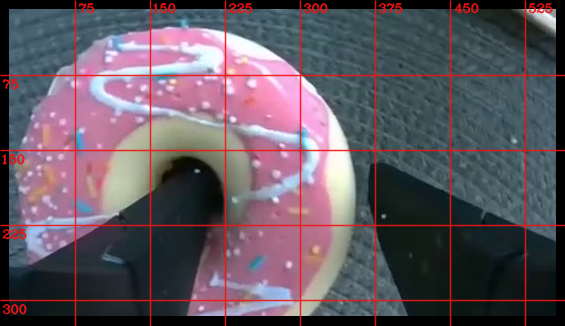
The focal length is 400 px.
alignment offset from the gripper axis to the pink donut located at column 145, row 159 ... 4.2cm left, 0.6cm up.
